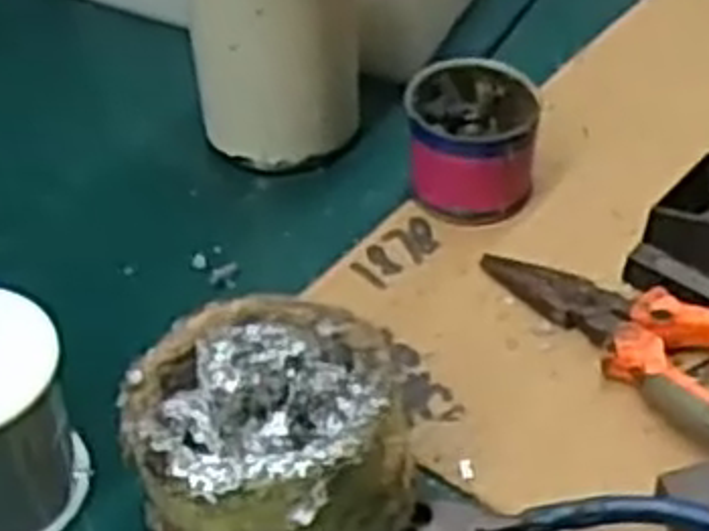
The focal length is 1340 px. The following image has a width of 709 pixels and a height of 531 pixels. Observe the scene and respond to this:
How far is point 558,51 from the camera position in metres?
0.652

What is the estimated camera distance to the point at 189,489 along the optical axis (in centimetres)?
40.2

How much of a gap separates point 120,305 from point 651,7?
31.0 centimetres

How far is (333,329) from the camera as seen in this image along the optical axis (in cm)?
44.8

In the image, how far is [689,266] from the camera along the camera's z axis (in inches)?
20.40

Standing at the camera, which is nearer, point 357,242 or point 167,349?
point 167,349

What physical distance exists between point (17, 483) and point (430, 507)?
13.7 cm

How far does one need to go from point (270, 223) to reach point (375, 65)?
9.0 cm

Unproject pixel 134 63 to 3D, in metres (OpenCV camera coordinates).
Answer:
(-0.108, -0.100, 0.681)

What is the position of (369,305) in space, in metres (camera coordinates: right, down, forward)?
(0.006, 0.016, 0.534)

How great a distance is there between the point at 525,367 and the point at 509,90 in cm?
13.1

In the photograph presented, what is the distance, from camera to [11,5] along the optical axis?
0.724 meters

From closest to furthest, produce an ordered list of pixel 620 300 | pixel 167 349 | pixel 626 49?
pixel 167 349 < pixel 620 300 < pixel 626 49

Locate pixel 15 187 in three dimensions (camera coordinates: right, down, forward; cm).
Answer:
(-15.0, -3.5, 61.6)

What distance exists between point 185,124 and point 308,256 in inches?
4.67

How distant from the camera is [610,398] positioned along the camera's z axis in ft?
1.618

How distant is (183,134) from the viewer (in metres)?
0.640

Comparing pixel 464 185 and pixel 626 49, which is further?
pixel 626 49

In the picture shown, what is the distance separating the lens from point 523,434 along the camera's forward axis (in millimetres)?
484

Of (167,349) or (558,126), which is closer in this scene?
(167,349)

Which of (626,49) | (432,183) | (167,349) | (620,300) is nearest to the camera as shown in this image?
(167,349)

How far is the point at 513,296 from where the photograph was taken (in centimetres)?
53.1

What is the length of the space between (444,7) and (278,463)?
0.316 m
